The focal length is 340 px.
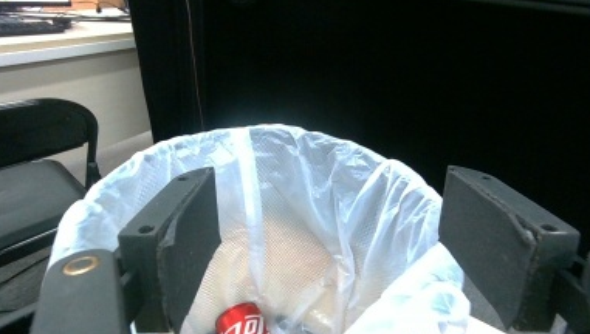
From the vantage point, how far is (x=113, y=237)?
0.686 feet

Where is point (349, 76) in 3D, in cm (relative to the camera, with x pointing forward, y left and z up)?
(114.6, -18.5, 30.9)

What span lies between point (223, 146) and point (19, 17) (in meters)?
1.598

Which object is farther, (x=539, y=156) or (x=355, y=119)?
(x=355, y=119)

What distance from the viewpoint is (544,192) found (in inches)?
37.84

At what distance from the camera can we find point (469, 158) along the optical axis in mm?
1042

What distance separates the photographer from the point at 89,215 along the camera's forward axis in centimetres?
19.2

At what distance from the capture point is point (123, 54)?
58.00 inches

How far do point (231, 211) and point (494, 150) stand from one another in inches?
37.11

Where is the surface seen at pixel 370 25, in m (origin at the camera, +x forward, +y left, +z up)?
(1.042, -0.236, 0.441)

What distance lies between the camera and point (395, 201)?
10.46 inches

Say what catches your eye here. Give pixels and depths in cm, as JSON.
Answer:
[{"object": "red drink can", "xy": [245, 330], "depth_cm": 36.2}, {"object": "bag", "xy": [310, 183], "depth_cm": 31.9}]

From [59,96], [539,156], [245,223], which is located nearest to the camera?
[245,223]

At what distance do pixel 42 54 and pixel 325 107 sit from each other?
40.78 inches

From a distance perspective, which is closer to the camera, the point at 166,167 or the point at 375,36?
the point at 166,167

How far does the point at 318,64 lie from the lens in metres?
1.186

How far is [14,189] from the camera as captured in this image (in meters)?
0.958

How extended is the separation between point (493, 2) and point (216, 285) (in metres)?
0.946
